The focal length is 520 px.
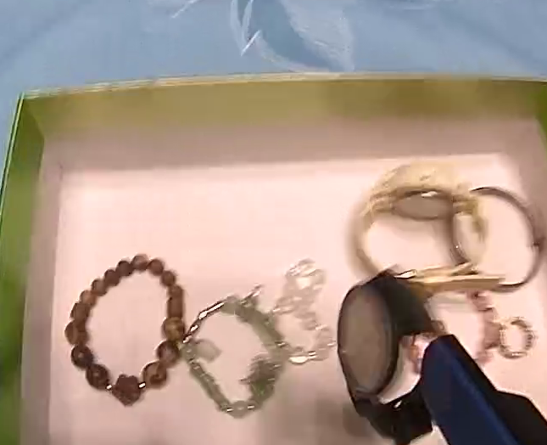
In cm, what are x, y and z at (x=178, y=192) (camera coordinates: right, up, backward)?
(-5.0, 1.6, -27.4)

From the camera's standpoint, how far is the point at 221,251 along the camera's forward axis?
263 millimetres

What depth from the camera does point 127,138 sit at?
0.810 feet

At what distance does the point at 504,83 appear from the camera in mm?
238

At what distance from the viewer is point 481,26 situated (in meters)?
0.355

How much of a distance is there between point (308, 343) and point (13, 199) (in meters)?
0.151

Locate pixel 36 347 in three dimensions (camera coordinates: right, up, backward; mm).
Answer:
(-105, -58, -212)

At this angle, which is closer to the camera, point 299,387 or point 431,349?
point 431,349

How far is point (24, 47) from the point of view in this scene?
0.309 m

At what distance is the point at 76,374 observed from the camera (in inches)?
9.02

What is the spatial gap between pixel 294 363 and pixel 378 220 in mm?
89

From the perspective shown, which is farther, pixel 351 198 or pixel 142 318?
pixel 351 198

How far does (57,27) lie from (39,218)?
166mm

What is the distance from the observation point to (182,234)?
0.265m

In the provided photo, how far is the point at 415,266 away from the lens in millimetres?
269

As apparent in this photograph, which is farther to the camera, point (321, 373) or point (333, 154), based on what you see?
point (333, 154)

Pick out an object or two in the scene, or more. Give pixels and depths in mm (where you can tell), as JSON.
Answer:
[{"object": "blue floral cloth", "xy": [123, 25], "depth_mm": 324}, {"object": "silver chain", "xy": [259, 340]}, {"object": "green-walled tray", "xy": [4, 331], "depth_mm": 179}, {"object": "black watch", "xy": [377, 348]}, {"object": "dark bead bracelet", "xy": [127, 331]}, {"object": "thin metal bangle", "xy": [505, 238]}]

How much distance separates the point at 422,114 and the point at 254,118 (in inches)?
3.40
